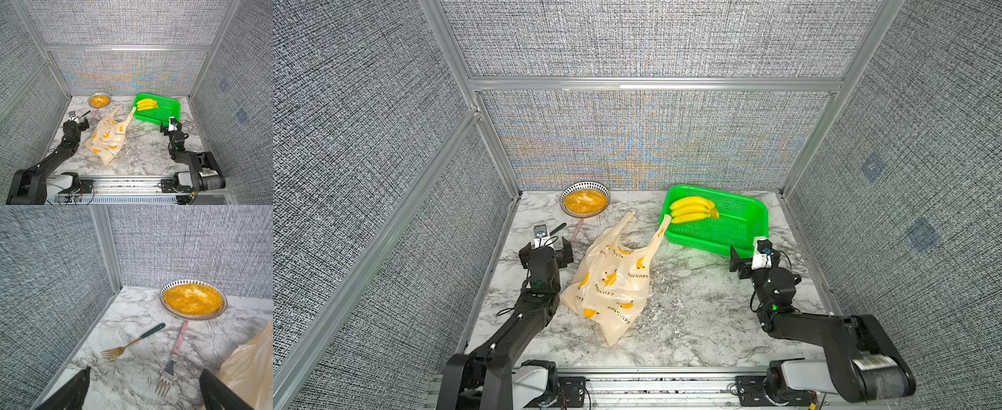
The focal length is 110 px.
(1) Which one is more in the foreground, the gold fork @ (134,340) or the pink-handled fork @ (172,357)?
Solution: pink-handled fork
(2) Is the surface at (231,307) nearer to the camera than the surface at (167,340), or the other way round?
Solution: surface at (167,340)
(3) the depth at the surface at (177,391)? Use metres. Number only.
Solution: 0.220
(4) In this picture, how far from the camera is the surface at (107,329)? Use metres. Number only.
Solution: 0.353
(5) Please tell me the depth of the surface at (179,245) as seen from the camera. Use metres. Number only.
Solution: 0.413
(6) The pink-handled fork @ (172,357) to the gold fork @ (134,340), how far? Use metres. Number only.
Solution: 0.104
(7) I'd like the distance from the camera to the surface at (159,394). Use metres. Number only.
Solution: 0.220
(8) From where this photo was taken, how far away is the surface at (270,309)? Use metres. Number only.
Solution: 0.339
